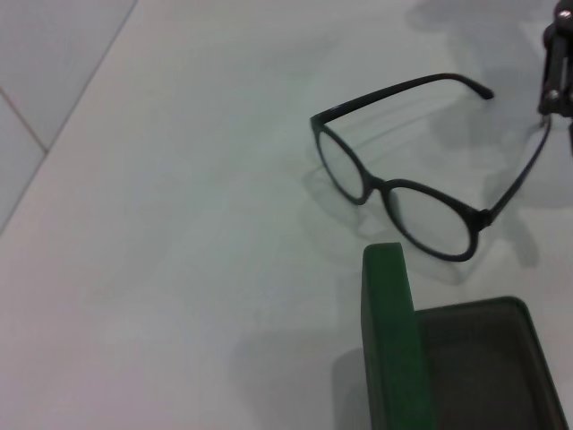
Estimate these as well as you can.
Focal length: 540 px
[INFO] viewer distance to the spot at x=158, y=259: 15.1 inches
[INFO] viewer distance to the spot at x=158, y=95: 20.9 inches
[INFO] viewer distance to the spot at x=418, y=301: 12.4 inches
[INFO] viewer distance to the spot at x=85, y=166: 18.8 inches
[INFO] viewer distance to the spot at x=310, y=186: 15.7 inches
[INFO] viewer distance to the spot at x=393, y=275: 9.2 inches
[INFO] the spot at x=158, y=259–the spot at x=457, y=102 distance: 10.0 inches
